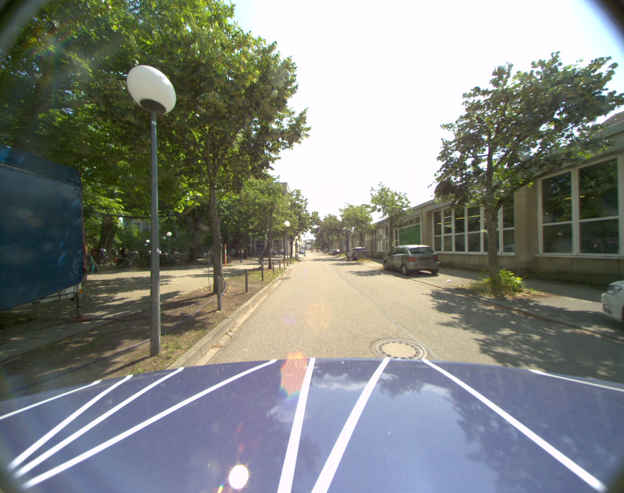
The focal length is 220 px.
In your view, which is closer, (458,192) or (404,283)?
(458,192)

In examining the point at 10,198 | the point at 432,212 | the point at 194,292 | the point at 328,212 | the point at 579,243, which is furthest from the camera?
the point at 328,212

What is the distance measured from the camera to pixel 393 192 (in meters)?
16.7

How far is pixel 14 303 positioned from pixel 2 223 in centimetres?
124

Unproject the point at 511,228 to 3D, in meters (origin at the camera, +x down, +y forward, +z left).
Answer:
(-0.95, 10.01, -9.08)

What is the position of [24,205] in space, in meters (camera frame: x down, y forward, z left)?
(-0.70, 3.57, 4.71)

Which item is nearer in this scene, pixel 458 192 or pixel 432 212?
pixel 458 192

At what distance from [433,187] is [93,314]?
11.9 meters

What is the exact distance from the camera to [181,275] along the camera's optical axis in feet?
43.0

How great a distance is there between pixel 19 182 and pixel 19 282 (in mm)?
1586

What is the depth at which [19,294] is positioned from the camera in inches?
137

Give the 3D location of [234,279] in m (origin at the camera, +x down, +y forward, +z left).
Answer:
(1.54, 11.03, 3.94)

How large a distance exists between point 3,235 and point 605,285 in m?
14.4

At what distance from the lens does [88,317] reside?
16.7 feet

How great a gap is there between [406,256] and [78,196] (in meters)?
11.9

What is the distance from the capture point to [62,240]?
408 cm

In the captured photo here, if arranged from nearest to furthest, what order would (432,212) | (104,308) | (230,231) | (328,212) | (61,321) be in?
(61,321) → (104,308) → (432,212) → (328,212) → (230,231)

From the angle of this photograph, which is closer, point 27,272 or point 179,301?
point 27,272

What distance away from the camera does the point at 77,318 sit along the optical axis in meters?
5.02

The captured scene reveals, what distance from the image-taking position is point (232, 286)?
366 inches

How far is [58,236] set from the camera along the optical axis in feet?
13.3

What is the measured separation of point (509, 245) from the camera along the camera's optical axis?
37.4ft

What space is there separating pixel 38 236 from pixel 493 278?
1083cm
